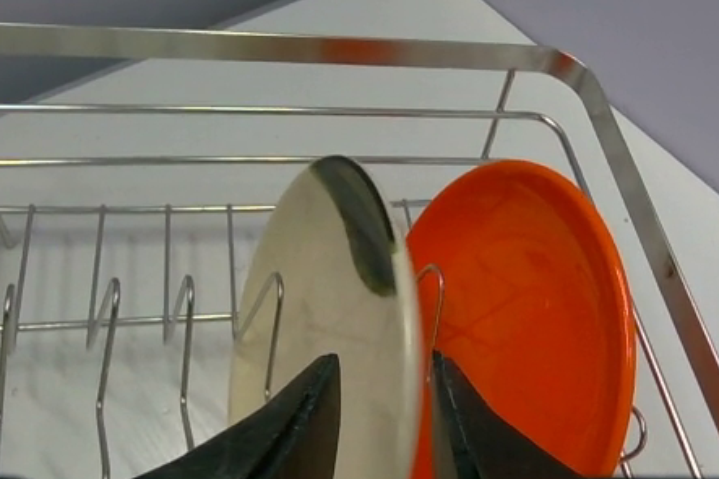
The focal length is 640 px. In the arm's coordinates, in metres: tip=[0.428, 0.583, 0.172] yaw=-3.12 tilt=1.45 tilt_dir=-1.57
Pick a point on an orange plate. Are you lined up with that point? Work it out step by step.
Orange plate: at (539, 312)
Where the gripper would land, going straight down: (374, 399)
Offset right in the picture ≈ 0.059 m
Offset up in the picture ≈ 0.048 m
Picture right, in the arm's axes = (cos(yaw), sin(yaw)) = (cos(-3.12), sin(-3.12)) = (-1.000, -0.022)
Picture up, in the arm's axes = (-sin(yaw), cos(yaw)) = (0.022, -1.000)
Move = offset right · picture right + offset up · picture up = 0.059 · (-1.000, -0.022) + 0.048 · (0.022, -1.000) = (-0.058, -0.049) m
Target = tip + move = (0.428, 0.583) + (-0.058, -0.049) = (0.370, 0.534) m
Length of the move = √((-0.058)² + (-0.049)²) = 0.076 m
Lined up (within 0.02 m)? 0.076 ≥ 0.02, so no
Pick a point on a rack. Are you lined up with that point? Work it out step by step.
Rack: at (109, 310)
Where the gripper would land, going straight down: (374, 399)
Offset right in the picture ≈ -0.114 m
Offset up in the picture ≈ 0.090 m
Picture right, in the arm's axes = (cos(yaw), sin(yaw)) = (cos(-3.12), sin(-3.12)) = (-1.000, -0.022)
Picture up, in the arm's axes = (-sin(yaw), cos(yaw)) = (0.022, -1.000)
Move = offset right · picture right + offset up · picture up = -0.114 · (-1.000, -0.022) + 0.090 · (0.022, -1.000) = (0.116, -0.087) m
Target = tip + move = (0.428, 0.583) + (0.116, -0.087) = (0.544, 0.496) m
Length of the move = √(0.116² + (-0.087)²) = 0.145 m
Lined up (within 0.02 m)? 0.145 ≥ 0.02, so no
